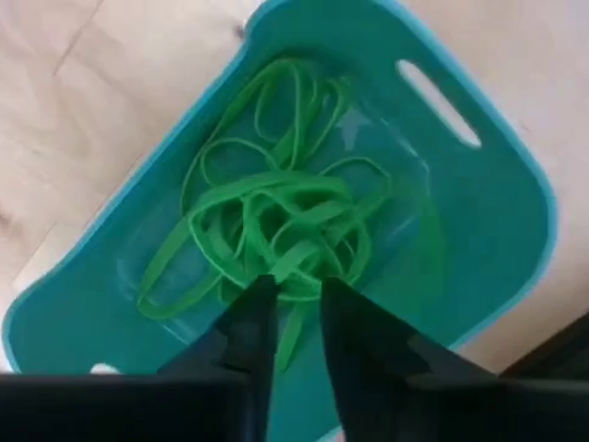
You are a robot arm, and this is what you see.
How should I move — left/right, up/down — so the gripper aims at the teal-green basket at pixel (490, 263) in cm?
Right: 5.8 centimetres; up: 0.3 centimetres.
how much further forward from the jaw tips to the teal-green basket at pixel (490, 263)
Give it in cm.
About 1.2 centimetres.
